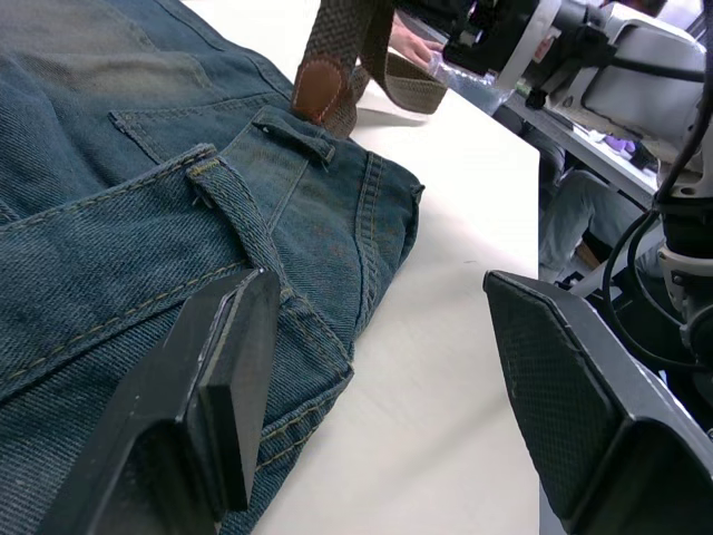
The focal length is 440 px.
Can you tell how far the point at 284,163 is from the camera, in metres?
0.255 metres.

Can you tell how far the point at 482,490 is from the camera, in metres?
0.184 metres.

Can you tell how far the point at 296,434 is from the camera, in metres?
0.146 metres.

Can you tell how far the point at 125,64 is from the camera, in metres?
0.252 metres.

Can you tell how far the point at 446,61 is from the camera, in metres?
0.271 metres.

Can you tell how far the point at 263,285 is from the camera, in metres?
0.084 metres.

